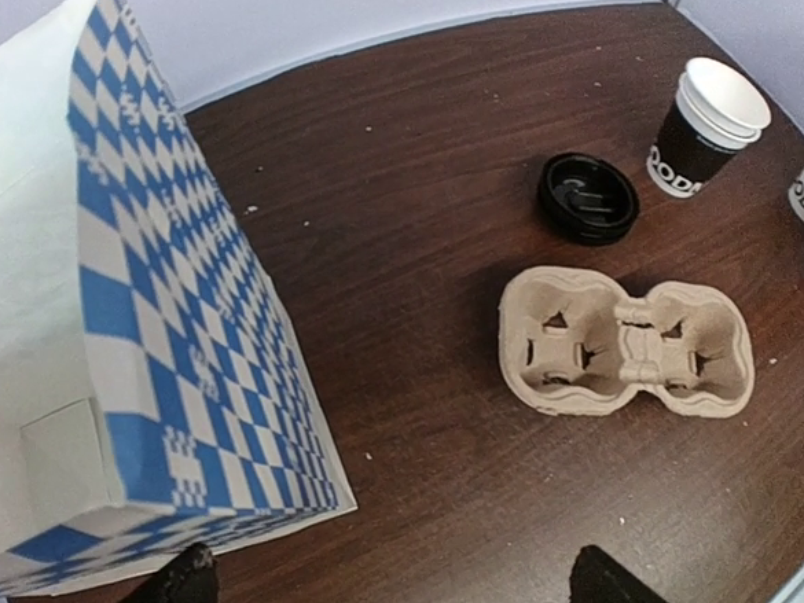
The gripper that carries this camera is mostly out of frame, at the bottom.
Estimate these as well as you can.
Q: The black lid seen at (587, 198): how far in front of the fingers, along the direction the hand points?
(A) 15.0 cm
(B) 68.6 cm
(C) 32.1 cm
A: C
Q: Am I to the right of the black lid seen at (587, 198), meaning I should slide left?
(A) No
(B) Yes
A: A
